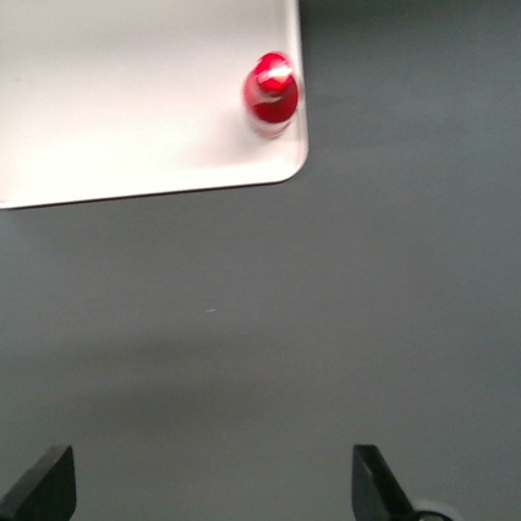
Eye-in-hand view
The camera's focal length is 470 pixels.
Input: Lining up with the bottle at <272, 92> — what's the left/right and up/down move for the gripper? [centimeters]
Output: Roughly 3.9 cm to the right and 19.7 cm up.
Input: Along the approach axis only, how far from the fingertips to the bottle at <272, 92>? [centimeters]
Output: I'd say 29.7 cm.
